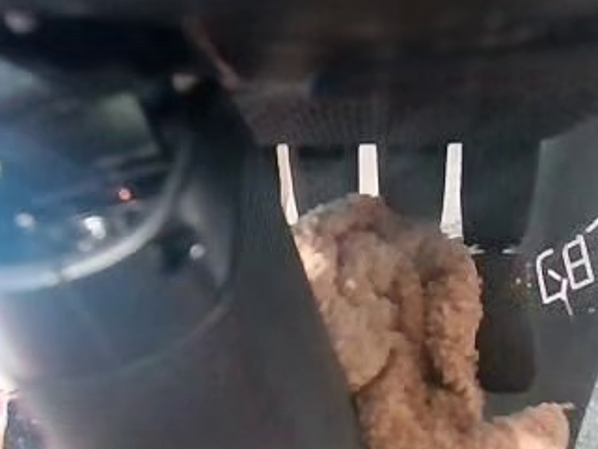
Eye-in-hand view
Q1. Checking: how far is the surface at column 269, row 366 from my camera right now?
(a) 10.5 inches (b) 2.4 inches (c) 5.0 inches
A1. (b)

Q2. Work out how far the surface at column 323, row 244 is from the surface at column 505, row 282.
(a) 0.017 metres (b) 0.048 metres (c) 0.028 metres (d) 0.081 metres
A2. (b)

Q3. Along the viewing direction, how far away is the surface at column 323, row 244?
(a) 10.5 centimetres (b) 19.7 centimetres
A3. (a)

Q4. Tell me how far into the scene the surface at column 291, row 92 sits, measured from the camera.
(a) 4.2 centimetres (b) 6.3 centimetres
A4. (b)

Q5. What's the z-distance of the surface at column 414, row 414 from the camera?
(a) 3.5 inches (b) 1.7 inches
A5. (a)

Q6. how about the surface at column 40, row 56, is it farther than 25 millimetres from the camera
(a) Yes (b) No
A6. (a)

